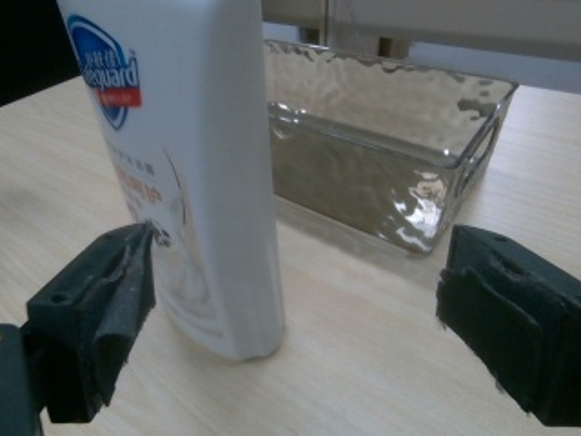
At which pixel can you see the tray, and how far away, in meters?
[394, 155], 0.249 meters

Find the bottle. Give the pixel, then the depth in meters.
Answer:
[193, 164], 0.138 meters

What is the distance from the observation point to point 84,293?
65 millimetres

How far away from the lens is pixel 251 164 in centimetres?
14.8

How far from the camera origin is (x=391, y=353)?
0.754 feet

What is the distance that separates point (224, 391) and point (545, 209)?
278mm

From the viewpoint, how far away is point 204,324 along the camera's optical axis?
208 mm

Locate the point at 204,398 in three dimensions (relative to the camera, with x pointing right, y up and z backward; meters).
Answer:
(-0.047, -0.098, -0.210)

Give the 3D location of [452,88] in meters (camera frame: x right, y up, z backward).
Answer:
(0.142, 0.114, -0.357)

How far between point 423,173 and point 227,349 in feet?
0.511

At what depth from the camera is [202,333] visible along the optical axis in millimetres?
217

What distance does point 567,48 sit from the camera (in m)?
1.326

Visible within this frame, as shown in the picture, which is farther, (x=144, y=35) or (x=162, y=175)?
(x=162, y=175)

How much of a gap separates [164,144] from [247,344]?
0.406ft

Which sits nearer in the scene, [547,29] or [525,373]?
[525,373]

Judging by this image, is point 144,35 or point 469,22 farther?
point 469,22

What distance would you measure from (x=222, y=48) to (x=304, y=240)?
0.662 ft

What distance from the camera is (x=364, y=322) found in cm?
24.6

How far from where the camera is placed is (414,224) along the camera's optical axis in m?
0.275
